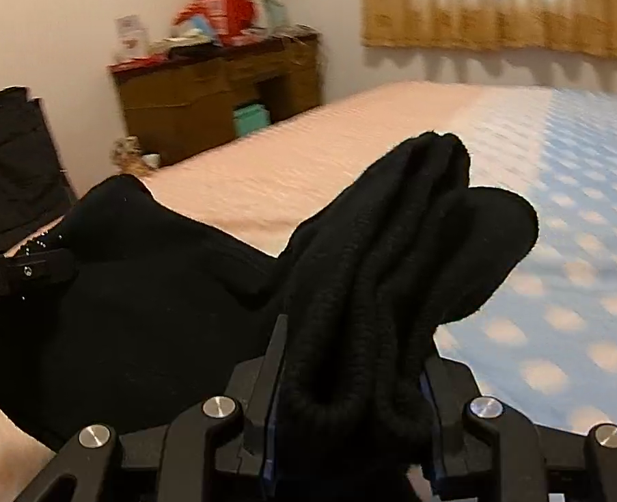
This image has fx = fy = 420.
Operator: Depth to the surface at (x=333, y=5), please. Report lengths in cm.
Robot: 230 cm
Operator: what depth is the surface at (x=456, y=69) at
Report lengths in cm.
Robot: 210 cm
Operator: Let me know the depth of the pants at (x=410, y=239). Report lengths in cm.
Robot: 12 cm
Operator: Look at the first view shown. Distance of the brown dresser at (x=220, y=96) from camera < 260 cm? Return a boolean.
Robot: true
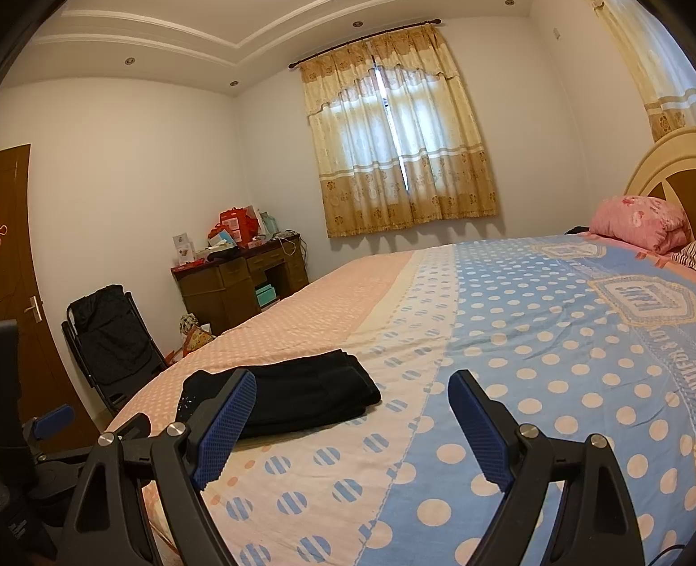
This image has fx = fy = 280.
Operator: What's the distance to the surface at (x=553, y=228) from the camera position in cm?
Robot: 181 cm
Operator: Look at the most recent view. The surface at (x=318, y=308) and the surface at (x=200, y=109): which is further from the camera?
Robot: the surface at (x=200, y=109)
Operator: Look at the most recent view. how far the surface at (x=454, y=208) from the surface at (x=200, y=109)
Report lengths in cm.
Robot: 275 cm
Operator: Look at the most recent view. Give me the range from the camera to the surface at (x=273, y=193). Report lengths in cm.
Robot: 276 cm
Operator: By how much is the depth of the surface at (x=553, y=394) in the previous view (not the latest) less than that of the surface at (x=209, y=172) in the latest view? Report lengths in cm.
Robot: 213 cm
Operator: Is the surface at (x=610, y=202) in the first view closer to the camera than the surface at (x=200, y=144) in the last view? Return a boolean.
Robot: true
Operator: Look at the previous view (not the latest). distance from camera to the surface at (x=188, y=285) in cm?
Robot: 19 cm
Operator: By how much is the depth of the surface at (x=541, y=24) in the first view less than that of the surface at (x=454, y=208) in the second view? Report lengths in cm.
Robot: 48 cm
